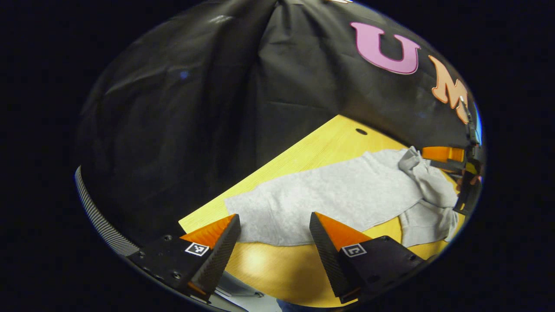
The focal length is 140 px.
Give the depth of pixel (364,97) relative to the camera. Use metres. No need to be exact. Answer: 0.49 m.
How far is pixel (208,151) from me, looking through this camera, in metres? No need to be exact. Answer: 0.50 m.
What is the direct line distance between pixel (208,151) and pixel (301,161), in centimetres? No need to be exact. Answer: 38 cm.
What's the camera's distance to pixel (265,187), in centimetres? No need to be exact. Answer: 23 cm.
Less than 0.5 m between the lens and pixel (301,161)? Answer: Yes.
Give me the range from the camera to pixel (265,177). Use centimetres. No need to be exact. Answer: 26 cm.
